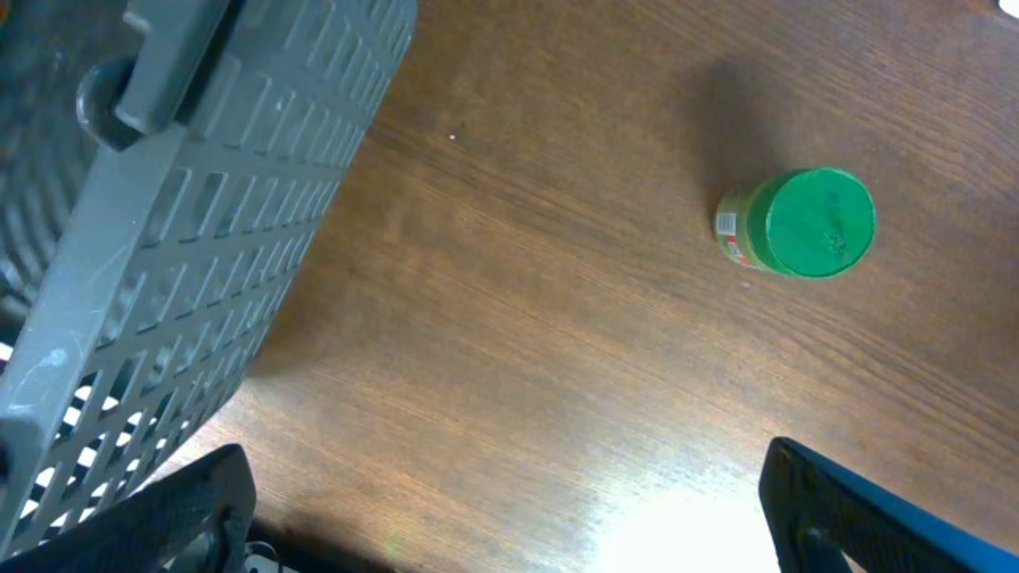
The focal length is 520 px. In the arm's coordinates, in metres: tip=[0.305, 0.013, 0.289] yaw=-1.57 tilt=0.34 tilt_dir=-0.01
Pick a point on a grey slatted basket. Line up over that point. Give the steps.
Grey slatted basket: at (203, 204)
Where the gripper would land: (510, 288)
Offset right in the picture ≈ -0.109 m
Offset up in the picture ≈ 0.052 m
Picture right, in the arm's axes = (cos(yaw), sin(yaw)) = (cos(-1.57), sin(-1.57)) = (0.001, -1.000)
Picture up, in the arm's axes = (-sin(yaw), cos(yaw)) = (1.000, 0.001)
Move = offset right × picture right + offset up × picture up = -0.109 × (0.001, -1.000) + 0.052 × (1.000, 0.001) = (0.052, 0.109) m
New position = tip + move = (0.305, 0.013) + (0.052, 0.109) = (0.357, 0.122) m
Length of the move = √(0.052² + 0.109²) = 0.121 m
Lined up to begin with (within 0.02 m)? 0.121 ≥ 0.02, so no
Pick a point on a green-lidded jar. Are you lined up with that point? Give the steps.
Green-lidded jar: at (798, 223)
Where the gripper would land: (510, 288)
Offset right in the picture ≈ 0.170 m
Offset up in the picture ≈ 0.050 m
Picture right, in the arm's axes = (cos(yaw), sin(yaw)) = (cos(-1.57), sin(-1.57)) = (0.001, -1.000)
Picture up, in the arm's axes = (-sin(yaw), cos(yaw)) = (1.000, 0.001)
Move = offset right × picture right + offset up × picture up = 0.170 × (0.001, -1.000) + 0.050 × (1.000, 0.001) = (0.050, -0.170) m
New position = tip + move = (0.305, 0.013) + (0.050, -0.170) = (0.355, -0.157) m
Length of the move = √(0.050² + (-0.170)²) = 0.177 m
Lined up (within 0.02 m)? 0.177 ≥ 0.02, so no
